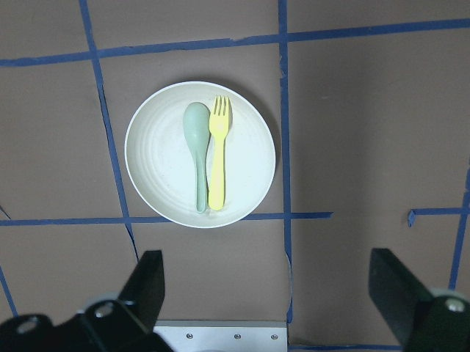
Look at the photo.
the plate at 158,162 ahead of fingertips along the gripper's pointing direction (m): 0.324
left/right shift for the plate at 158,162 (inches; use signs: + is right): -5.3
